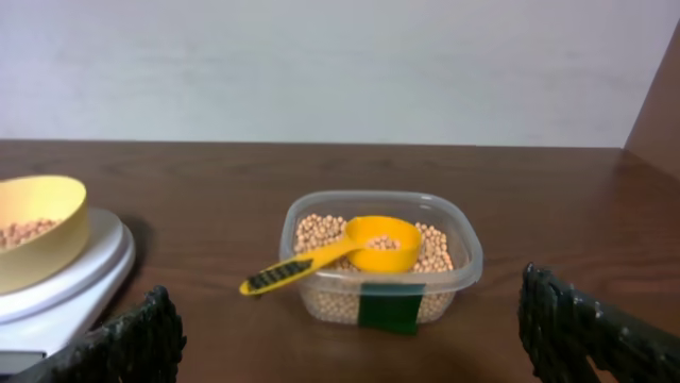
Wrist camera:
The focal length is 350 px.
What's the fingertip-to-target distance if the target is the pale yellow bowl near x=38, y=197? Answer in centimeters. About 36.3 centimeters straight-line.
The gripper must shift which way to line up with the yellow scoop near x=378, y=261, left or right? Right, no doubt.
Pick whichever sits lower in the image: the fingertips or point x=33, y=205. In the image, the fingertips appear lower than point x=33, y=205.
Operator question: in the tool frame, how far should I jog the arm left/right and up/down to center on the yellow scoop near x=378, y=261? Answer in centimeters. The in-plane displacement from the gripper axis to the yellow scoop near x=378, y=261 amounts to 3.1 centimeters to the right and 8.8 centimeters down.
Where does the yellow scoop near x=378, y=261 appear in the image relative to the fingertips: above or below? The yellow scoop near x=378, y=261 appears above the fingertips in the image.
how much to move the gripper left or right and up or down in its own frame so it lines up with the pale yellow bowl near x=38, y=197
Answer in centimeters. It's 28.3 centimeters to the left and 7.0 centimeters down.
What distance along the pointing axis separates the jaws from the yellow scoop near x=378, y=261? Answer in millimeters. 146 millimeters from the fingertips.
